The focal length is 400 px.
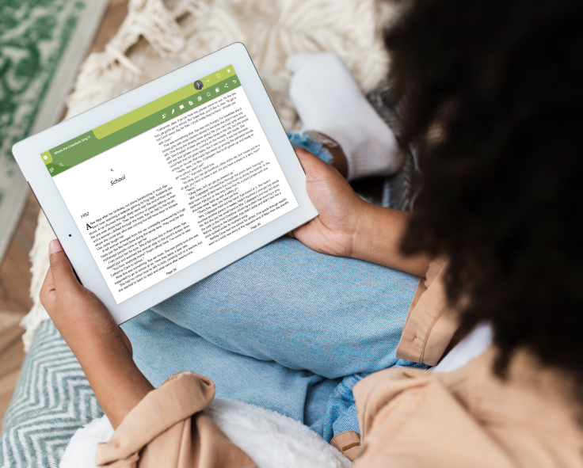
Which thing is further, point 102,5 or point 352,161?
point 102,5

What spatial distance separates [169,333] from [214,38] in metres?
0.79

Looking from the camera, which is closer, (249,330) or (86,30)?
(249,330)

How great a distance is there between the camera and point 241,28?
1.05m

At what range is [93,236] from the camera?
1.71ft

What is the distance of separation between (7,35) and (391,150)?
1.18 meters

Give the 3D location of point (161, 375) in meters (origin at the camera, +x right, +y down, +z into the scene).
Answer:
(-0.20, 0.22, 0.62)

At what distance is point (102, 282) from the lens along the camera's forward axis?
529 mm

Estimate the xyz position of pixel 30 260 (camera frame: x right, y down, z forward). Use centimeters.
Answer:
(-66, 7, 100)

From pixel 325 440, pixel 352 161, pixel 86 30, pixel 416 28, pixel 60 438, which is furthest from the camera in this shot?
pixel 86 30

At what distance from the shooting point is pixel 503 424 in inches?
13.1

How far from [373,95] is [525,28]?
78cm

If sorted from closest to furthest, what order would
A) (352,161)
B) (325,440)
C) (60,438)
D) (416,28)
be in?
(416,28) < (325,440) < (60,438) < (352,161)

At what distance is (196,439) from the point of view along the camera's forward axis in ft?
1.32

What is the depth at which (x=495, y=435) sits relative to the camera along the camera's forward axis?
0.33 metres

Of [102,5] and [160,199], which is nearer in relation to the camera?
[160,199]

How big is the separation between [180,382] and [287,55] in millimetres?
884

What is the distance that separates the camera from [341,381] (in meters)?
0.60

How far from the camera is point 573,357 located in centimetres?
28

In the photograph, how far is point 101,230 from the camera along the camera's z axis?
52 cm

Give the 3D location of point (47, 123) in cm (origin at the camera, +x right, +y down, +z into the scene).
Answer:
(-69, -31, 113)

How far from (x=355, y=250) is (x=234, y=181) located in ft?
0.67

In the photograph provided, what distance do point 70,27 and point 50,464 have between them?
119 cm
